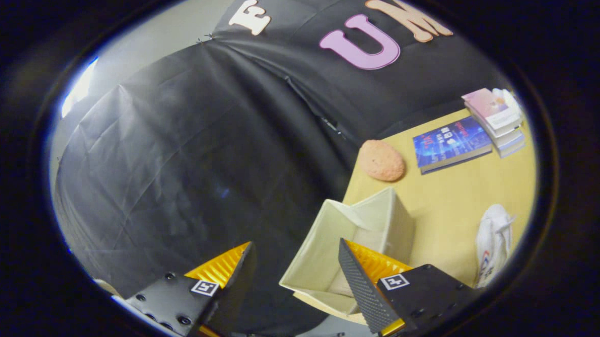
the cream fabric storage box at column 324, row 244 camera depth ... 0.355 metres
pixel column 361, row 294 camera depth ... 0.064 metres
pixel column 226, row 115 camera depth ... 0.632 metres
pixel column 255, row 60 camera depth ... 0.738 metres
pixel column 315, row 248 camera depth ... 0.340 metres
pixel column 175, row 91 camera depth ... 0.512 metres
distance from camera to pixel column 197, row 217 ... 0.482 metres
